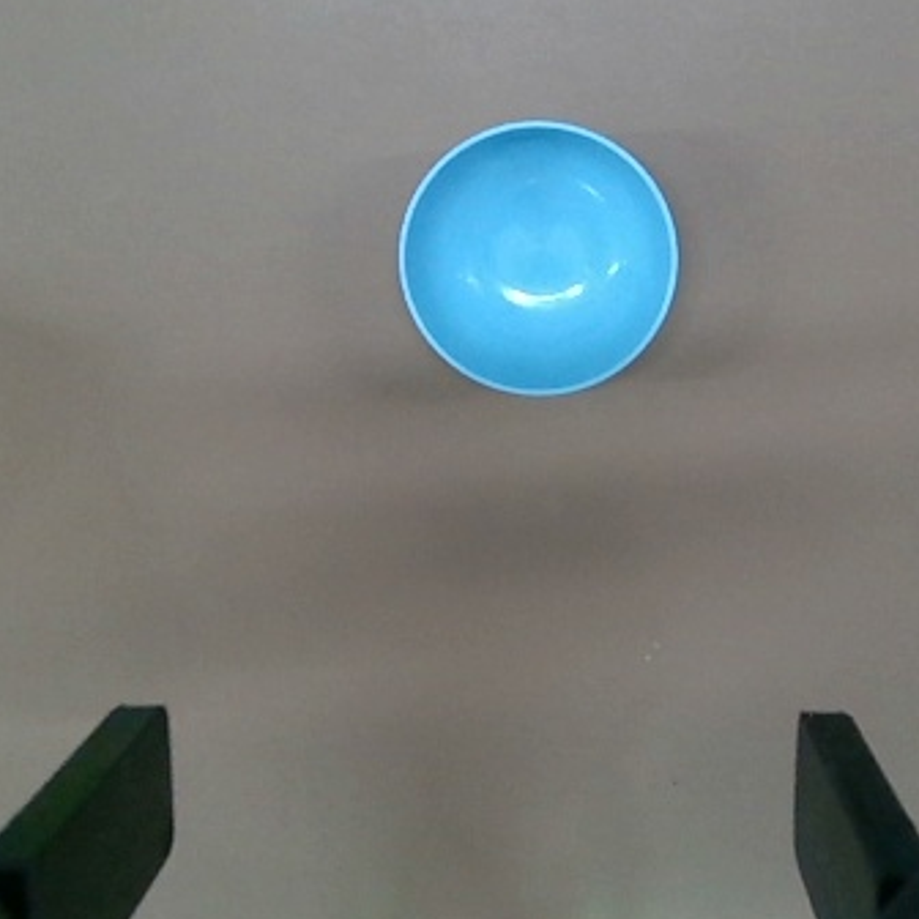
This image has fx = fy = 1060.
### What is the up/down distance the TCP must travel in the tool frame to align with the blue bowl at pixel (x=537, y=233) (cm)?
8.0 centimetres up

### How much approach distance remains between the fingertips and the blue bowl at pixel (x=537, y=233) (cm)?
about 38.9 centimetres

